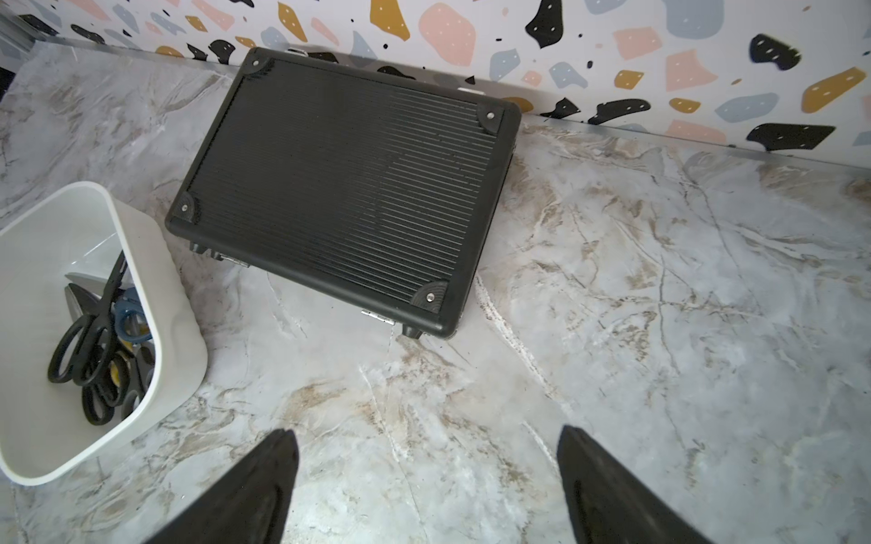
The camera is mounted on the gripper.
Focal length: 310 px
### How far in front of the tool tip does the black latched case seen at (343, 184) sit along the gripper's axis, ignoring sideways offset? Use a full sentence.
Projected onto the approach axis, the distance from the fingertips to the black latched case seen at (343, 184) comes to 214 mm.

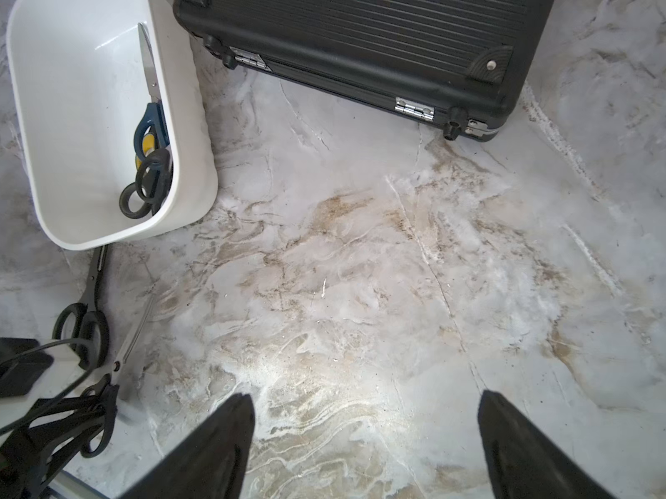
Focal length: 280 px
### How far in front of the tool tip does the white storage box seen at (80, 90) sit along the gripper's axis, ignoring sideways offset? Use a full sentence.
Projected onto the approach axis, the distance from the fingertips to the white storage box seen at (80, 90) comes to 278 mm.

